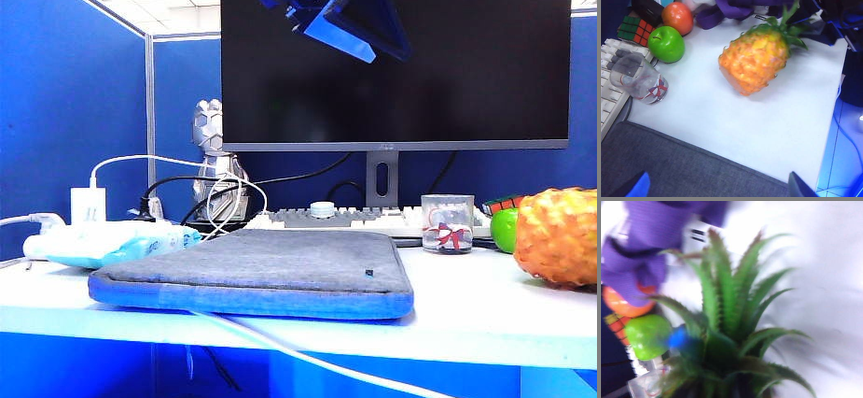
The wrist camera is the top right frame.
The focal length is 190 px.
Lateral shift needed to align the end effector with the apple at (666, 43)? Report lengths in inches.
Maybe 5.7 inches to the left.
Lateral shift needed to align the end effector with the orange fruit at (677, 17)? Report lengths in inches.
Maybe 5.1 inches to the left.
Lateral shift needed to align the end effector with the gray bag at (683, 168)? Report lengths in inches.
Maybe 3.2 inches to the left.
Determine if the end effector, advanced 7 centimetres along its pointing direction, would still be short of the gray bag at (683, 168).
yes
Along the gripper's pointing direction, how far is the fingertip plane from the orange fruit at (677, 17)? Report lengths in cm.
Approximately 41.2 centimetres.
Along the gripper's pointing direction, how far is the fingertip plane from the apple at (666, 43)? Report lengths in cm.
About 35.3 centimetres along the axis.
